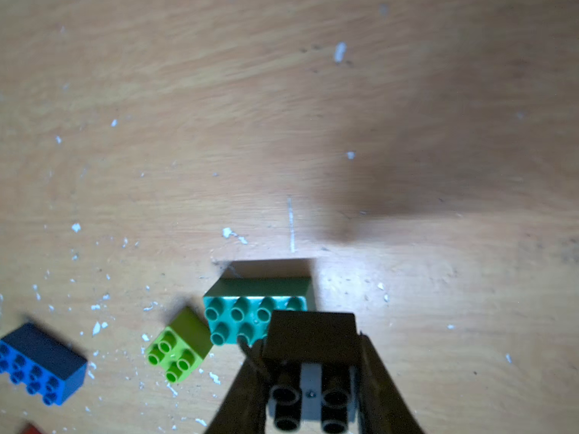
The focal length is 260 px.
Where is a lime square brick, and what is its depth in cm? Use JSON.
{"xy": [178, 349], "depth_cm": 16.6}
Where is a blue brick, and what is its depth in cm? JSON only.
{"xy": [38, 362], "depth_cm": 20.3}
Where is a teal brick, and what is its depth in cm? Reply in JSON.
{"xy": [241, 302], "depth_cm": 14.4}
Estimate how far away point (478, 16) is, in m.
0.11
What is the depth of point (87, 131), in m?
0.16
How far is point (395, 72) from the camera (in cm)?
11.7
